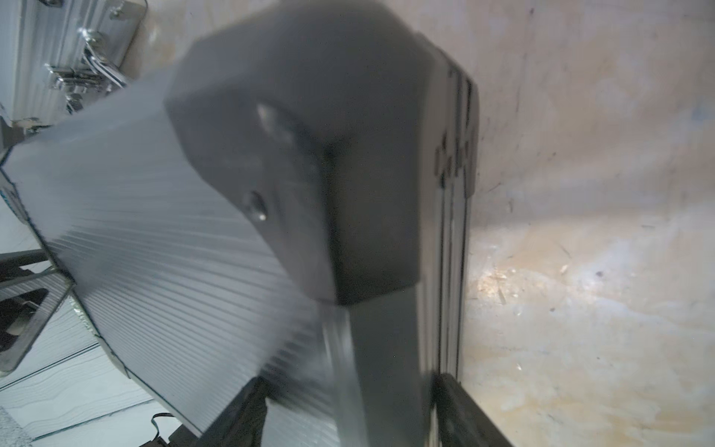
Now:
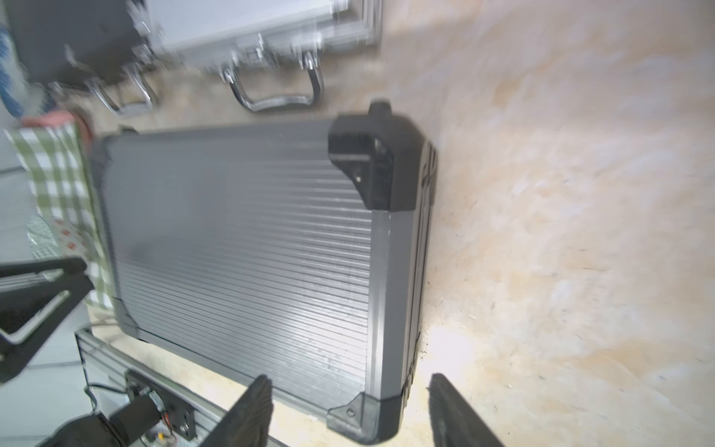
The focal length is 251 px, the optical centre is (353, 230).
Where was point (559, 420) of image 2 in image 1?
[495, 378]
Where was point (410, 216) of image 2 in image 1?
moved
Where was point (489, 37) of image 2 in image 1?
out of view
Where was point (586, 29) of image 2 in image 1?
out of view
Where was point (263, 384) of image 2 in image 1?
on the gripper
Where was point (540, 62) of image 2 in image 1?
out of view
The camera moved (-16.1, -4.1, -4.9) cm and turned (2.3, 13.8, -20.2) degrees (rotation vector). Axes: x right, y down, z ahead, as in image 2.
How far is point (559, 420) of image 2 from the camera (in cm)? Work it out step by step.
Same point in image 1: (495, 378)
Lens distortion: small, but non-square pixels can throw off triangulation
Depth ≈ 21.3 cm
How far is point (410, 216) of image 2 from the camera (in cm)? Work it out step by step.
Same point in image 1: it moved, so can't triangulate
Depth ≈ 14.1 cm
